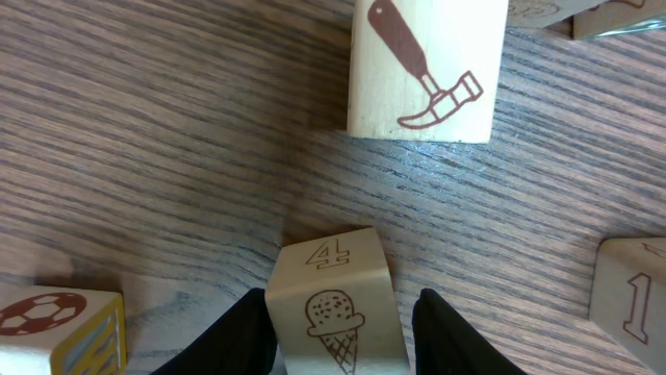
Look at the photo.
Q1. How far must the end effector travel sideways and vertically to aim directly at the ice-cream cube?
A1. 0.1 cm right / 1.2 cm up

